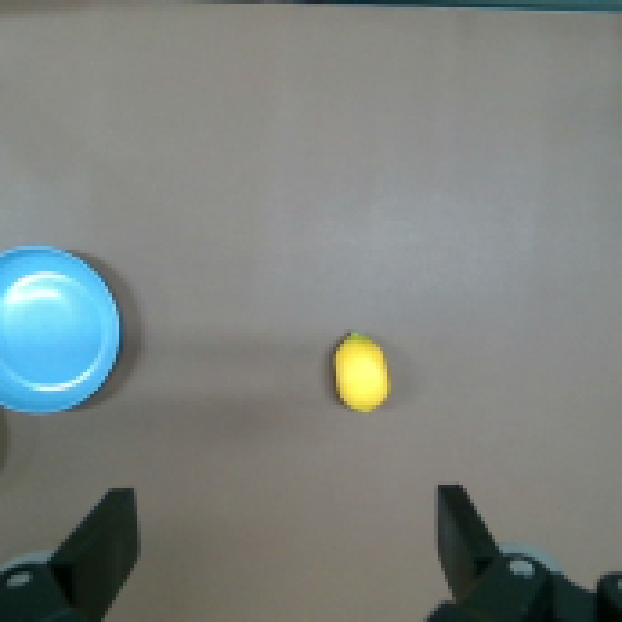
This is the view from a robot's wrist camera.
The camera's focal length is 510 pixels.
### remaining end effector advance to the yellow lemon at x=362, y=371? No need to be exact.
16 inches

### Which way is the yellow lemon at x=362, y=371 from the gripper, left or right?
Right

